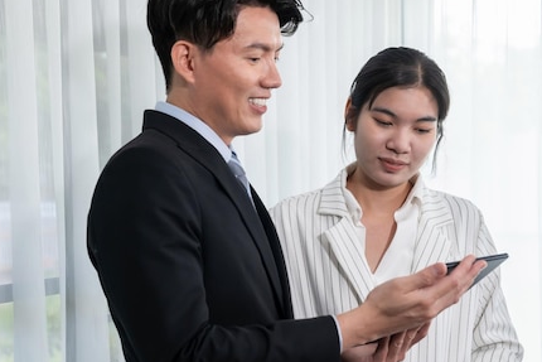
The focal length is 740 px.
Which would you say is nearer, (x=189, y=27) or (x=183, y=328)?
(x=183, y=328)

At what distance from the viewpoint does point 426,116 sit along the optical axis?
5.38 ft

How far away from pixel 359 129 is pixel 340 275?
333 mm

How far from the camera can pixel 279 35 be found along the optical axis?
4.01ft

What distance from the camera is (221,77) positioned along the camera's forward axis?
44.9 inches

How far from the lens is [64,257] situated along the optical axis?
1647 mm

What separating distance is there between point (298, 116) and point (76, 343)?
1.18 metres

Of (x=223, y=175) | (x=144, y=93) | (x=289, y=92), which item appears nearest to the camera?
(x=223, y=175)

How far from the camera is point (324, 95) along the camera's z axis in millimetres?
2732

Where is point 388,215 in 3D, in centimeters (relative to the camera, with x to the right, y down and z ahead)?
(26, 8, 167)

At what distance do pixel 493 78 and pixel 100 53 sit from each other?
172 centimetres

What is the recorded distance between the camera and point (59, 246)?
1.63 m

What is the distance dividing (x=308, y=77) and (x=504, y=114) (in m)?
0.83

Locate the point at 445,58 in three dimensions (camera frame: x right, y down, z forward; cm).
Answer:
(70, -49, 302)

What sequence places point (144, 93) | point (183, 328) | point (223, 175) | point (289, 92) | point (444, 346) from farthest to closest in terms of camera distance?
point (289, 92) > point (144, 93) > point (444, 346) > point (223, 175) > point (183, 328)

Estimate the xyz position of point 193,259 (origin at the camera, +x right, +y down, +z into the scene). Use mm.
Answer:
(-101, 102, 961)

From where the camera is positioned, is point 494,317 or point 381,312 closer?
point 381,312

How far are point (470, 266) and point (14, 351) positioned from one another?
38.4 inches

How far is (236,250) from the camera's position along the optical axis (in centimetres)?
105

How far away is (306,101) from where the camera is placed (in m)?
2.62

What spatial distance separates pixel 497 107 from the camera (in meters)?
2.94

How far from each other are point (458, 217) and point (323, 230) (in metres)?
0.31

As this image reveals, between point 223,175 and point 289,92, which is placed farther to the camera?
point 289,92
